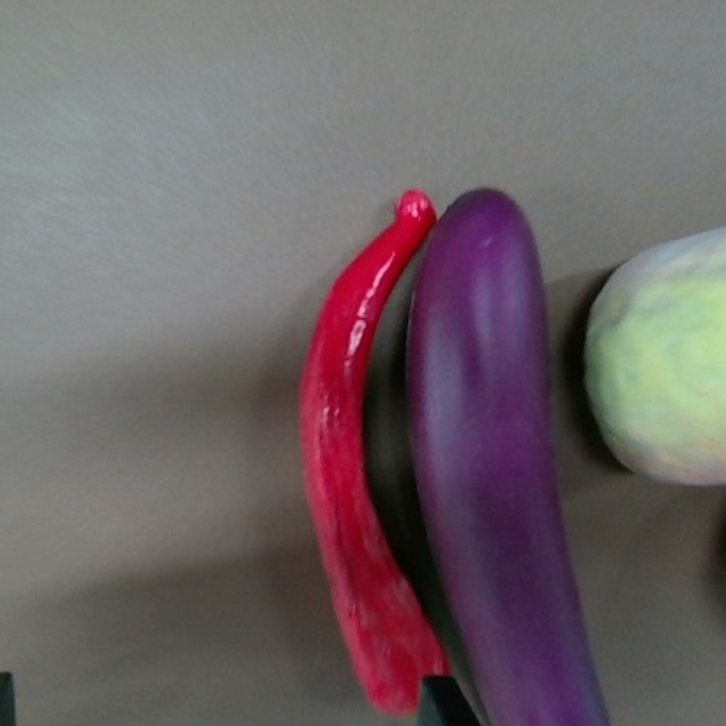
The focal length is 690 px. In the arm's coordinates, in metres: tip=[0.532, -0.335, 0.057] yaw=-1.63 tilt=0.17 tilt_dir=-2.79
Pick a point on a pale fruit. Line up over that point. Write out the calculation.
Pale fruit: pixel (712, 352)
Spot straight below the gripper: (217, 580)
Gap right in the image ≈ 0.121 m
Gap up in the image ≈ 0.077 m
Image right, in the arm's axes = (cos(yaw), sin(yaw)) = (cos(-1.63), sin(-1.63)) = (-0.059, -0.998)
Image up, in the arm's axes = (-sin(yaw), cos(yaw)) = (0.998, -0.059)
Move = gap right × image right + gap up × image up = 0.121 × (-0.059, -0.998) + 0.077 × (0.998, -0.059) = (0.070, -0.125) m
New position = tip + move = (0.532, -0.335) + (0.070, -0.125) = (0.602, -0.460) m
Distance to move = √(0.070² + (-0.125)²) = 0.143 m
Lined up already (within 0.02 m)? 0.143 ≥ 0.02, so no
